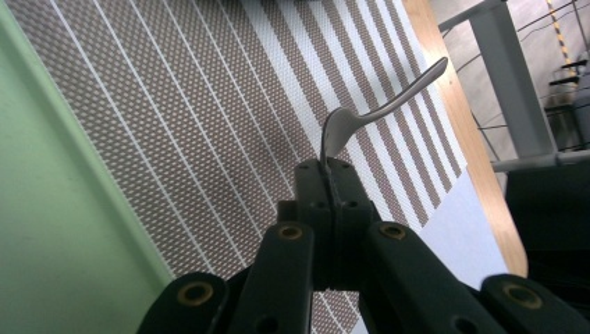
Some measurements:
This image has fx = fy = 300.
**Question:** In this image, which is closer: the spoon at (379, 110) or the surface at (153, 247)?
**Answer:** the surface at (153, 247)

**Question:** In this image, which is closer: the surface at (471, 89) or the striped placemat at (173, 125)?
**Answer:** the striped placemat at (173, 125)

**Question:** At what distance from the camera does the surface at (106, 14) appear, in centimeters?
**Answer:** 10.9 centimeters

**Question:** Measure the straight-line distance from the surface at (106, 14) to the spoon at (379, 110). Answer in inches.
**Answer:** 5.5 inches

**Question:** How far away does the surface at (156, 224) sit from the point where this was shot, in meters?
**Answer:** 0.109 meters

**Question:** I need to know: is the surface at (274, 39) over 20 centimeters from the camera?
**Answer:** no

